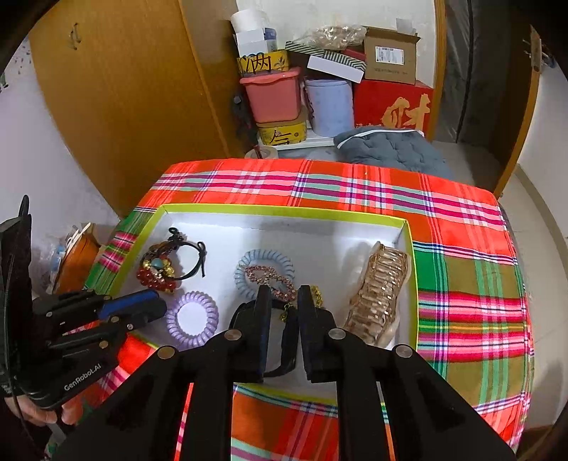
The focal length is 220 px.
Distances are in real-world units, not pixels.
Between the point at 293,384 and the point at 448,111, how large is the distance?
1.739 metres

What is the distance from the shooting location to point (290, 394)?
0.110 meters

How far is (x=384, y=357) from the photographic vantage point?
6.7cm

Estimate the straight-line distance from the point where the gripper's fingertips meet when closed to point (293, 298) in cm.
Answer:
3.7

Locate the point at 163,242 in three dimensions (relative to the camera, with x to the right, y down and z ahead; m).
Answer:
(-0.133, 0.005, 0.219)

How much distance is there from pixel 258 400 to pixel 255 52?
92.8 cm

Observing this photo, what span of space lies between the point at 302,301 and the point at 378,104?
3.252 ft

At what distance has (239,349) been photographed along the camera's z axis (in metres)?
0.073

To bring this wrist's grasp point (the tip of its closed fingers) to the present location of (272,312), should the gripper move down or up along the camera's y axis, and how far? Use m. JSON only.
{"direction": "down", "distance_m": 0.026}

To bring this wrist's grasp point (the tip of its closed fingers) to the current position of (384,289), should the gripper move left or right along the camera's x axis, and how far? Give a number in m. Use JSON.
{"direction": "right", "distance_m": 0.063}

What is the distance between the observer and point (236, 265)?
0.686ft

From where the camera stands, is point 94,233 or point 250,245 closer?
point 250,245

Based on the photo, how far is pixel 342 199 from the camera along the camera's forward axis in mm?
244

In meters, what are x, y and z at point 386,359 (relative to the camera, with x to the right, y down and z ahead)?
(0.039, 0.046, 0.066)

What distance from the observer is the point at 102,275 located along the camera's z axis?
231 mm

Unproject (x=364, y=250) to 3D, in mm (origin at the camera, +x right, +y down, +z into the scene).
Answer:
(77, 12, 197)

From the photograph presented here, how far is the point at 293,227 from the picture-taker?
0.218 meters

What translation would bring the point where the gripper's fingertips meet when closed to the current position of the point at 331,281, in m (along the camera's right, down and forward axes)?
(0.042, 0.001, 0.055)

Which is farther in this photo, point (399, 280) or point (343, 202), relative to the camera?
point (343, 202)

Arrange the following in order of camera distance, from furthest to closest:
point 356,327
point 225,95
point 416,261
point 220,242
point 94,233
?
point 94,233 → point 225,95 → point 220,242 → point 416,261 → point 356,327

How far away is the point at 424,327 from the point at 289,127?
82.7cm

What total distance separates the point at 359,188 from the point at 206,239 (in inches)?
7.46

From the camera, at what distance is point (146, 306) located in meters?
0.141

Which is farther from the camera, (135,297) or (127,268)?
(127,268)

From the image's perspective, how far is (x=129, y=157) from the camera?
659 mm

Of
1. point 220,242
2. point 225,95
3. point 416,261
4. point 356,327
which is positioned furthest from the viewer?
point 225,95

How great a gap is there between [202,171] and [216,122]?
0.353 metres
